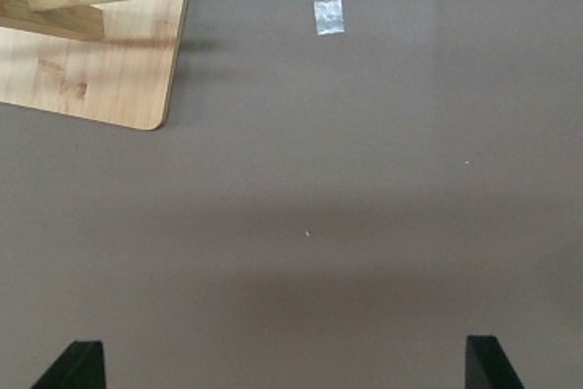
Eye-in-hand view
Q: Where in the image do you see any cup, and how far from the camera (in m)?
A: This photo doesn't show any cup.
